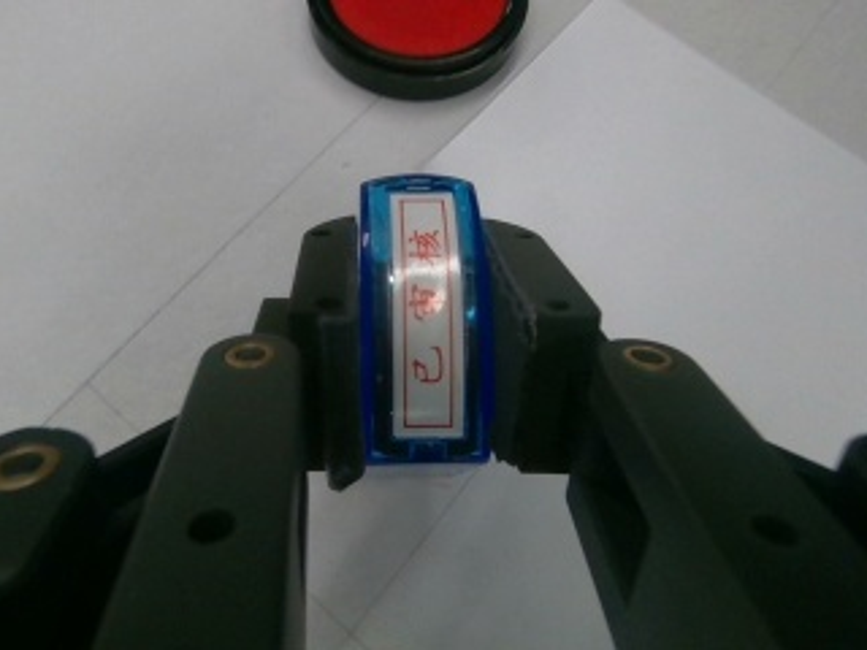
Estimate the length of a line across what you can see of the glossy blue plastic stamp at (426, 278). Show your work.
True size ≈ 5.4 cm
Opposite edges: (426, 177), (426, 461)
Size in the image = 461 - 177 = 284 px
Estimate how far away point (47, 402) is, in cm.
15.1
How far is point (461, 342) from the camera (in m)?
0.10
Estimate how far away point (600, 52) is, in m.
0.19
